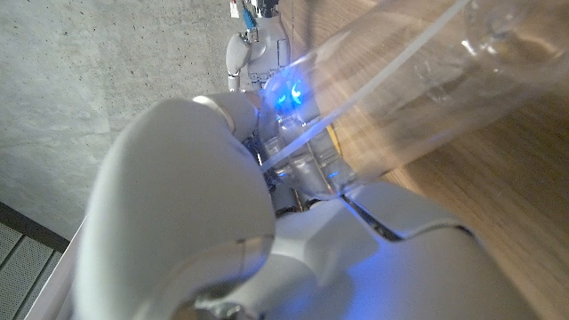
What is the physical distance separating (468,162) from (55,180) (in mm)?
1560

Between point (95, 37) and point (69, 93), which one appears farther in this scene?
point (69, 93)

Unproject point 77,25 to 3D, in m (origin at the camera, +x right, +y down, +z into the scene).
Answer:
(-0.669, -0.423, 0.659)

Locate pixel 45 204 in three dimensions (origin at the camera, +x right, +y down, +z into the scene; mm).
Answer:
(-1313, 207, 1117)

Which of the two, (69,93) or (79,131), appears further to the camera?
(79,131)

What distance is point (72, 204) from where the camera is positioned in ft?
3.763

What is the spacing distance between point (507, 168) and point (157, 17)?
3.000ft

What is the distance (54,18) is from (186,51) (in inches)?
15.15

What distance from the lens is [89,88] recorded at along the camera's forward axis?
78.1 cm

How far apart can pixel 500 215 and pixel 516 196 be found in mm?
15

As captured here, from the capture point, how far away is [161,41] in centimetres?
72.3

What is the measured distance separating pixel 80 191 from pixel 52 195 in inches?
5.29

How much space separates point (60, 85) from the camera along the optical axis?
0.759m

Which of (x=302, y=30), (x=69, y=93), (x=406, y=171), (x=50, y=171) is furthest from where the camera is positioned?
(x=50, y=171)

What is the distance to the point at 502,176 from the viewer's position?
0.117 m

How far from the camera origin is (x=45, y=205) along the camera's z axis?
112.1 centimetres

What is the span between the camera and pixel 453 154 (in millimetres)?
145

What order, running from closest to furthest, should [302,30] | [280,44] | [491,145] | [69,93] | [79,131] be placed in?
[491,145], [280,44], [302,30], [69,93], [79,131]

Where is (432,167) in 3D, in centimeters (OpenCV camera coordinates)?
(12.7, 0.2, 16.5)

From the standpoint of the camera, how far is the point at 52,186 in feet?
3.432

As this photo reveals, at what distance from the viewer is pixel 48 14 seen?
631mm

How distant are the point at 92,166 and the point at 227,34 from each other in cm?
91.8
